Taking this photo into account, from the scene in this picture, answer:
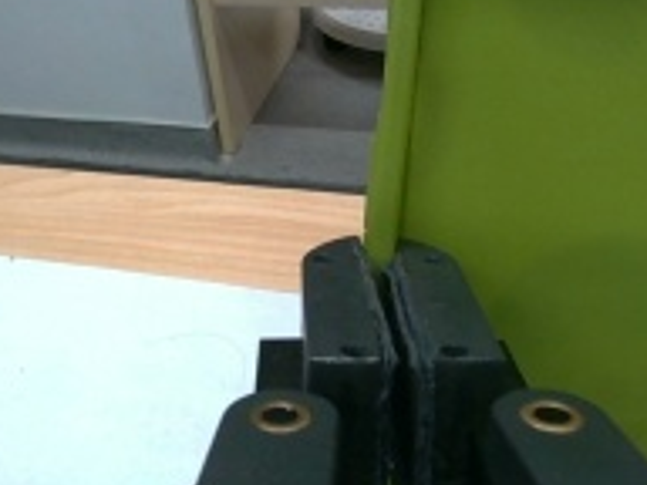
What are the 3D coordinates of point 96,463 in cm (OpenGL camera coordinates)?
(-7.1, -6.9, -22.7)

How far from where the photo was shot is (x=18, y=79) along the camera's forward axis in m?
1.519

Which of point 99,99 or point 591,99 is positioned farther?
point 99,99

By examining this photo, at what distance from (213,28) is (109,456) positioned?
4.109 ft

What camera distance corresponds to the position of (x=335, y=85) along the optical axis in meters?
1.792

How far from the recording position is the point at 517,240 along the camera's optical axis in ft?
0.355

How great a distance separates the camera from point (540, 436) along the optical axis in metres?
0.062

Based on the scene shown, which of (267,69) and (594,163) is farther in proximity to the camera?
(267,69)

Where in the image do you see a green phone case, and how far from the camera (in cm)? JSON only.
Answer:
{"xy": [645, 240], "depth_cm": 10.6}

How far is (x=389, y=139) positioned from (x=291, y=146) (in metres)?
1.507

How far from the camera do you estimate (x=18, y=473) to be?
22.5cm

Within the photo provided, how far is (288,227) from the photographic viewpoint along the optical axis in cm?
35.2

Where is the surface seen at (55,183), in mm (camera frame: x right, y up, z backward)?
(-145, 32, -393)

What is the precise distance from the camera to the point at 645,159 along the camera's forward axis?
0.340 feet

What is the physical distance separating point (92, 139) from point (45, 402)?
1419 mm

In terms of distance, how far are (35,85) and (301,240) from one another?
135.6cm

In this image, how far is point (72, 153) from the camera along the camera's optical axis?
1.602 m

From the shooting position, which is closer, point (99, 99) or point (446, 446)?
point (446, 446)
